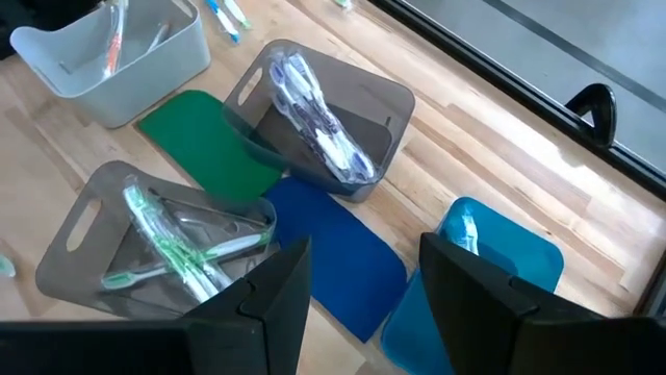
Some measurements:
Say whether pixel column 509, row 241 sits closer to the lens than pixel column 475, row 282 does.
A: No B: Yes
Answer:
A
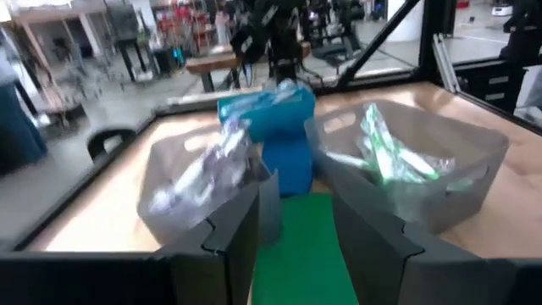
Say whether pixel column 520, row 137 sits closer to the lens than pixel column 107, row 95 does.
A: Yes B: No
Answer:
A
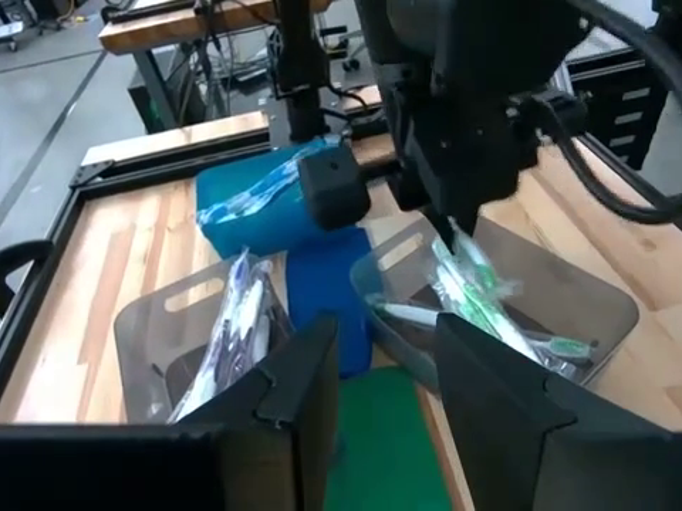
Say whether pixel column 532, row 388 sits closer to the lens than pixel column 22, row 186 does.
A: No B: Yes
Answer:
B
